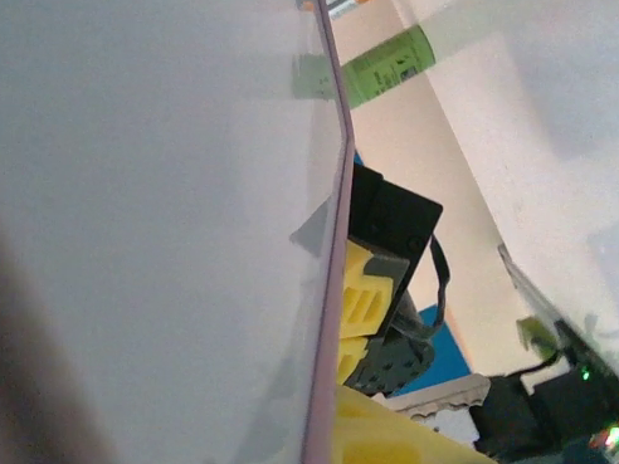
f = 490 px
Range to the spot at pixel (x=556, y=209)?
About 382 millimetres.

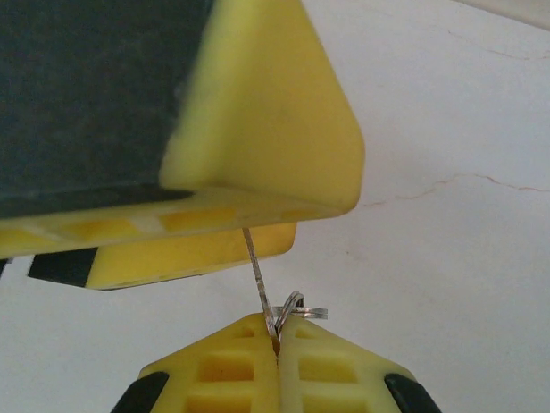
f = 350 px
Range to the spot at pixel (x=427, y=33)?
About 389 millimetres.

